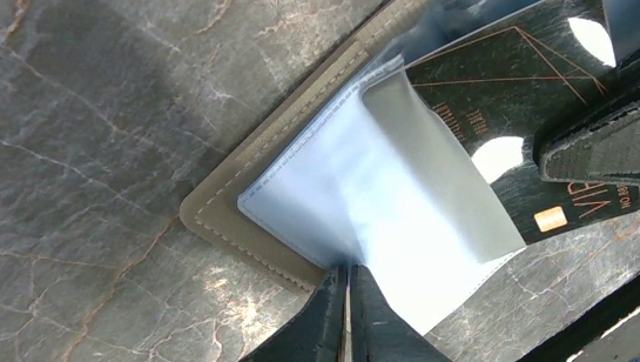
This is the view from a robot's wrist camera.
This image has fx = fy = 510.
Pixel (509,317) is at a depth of 21.0 cm.
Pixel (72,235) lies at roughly 11.5 cm from the camera.
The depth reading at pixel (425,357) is 8.0 cm.
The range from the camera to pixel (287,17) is 10.9 cm.
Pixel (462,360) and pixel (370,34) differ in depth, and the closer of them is pixel (370,34).
